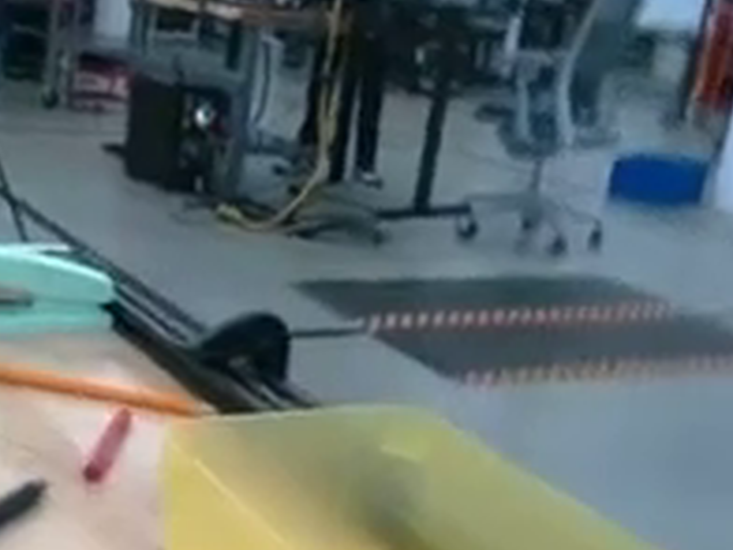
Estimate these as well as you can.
The picture puts the surface at (716,376) at a depth of 3.87 m.
From where the picture was taken, the surface at (439,35) is about 4.63 m away.
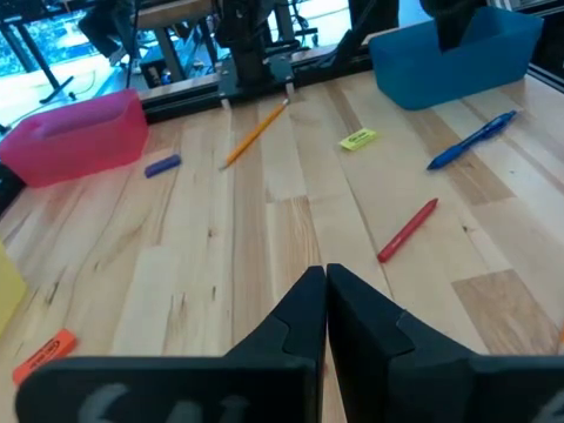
The picture puts the surface at (82,195) at a depth of 0.50 m.
From where the picture was taken, the surface at (129,302) is about 0.33 m away.
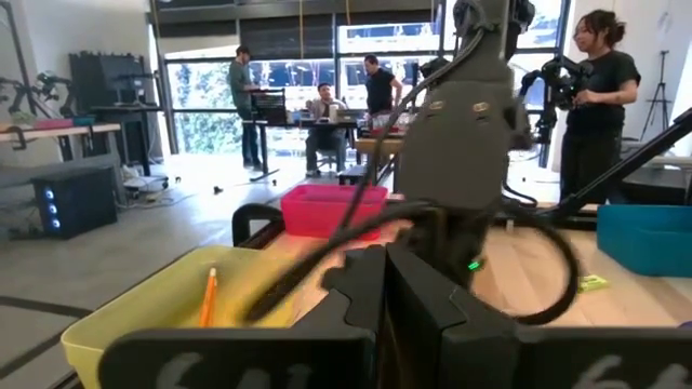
The picture puts the surface at (212,284) at a depth of 0.40 m.
From where the picture was taken, the surface at (94,171) is about 2.82 m away.
